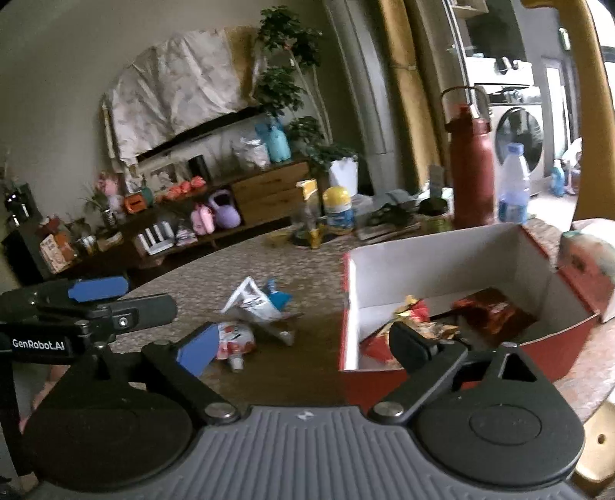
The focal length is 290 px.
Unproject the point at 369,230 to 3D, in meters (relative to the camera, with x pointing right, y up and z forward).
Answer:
(0.150, 0.061, 0.657)

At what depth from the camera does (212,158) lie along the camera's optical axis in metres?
1.972

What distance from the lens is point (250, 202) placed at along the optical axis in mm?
1802

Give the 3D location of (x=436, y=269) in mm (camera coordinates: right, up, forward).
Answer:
(196, -18, 397)

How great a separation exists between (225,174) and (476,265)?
1888 millimetres

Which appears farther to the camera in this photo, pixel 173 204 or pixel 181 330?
pixel 173 204

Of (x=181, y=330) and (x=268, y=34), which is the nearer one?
(x=181, y=330)

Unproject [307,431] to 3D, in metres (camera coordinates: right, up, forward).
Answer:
(0.001, -0.035, 0.050)

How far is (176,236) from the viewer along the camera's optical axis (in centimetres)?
197.4

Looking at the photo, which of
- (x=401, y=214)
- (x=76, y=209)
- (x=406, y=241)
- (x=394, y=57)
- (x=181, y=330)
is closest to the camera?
(x=406, y=241)

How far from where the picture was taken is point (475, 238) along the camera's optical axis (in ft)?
1.200

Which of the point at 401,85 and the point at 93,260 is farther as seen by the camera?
the point at 93,260

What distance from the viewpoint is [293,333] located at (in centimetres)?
42.6

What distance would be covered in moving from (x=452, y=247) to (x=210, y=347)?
1.218 feet

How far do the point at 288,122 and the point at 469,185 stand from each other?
62.19 inches

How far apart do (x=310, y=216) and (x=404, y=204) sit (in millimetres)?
232

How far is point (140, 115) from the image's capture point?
1655mm

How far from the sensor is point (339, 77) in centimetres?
162.1

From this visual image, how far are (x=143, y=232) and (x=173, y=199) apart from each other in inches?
15.68

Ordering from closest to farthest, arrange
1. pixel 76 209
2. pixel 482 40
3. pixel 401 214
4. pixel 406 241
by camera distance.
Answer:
pixel 406 241 → pixel 401 214 → pixel 482 40 → pixel 76 209

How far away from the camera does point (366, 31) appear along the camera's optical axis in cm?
128.5

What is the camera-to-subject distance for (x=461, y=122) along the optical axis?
0.453m

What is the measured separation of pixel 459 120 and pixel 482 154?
0.080 m
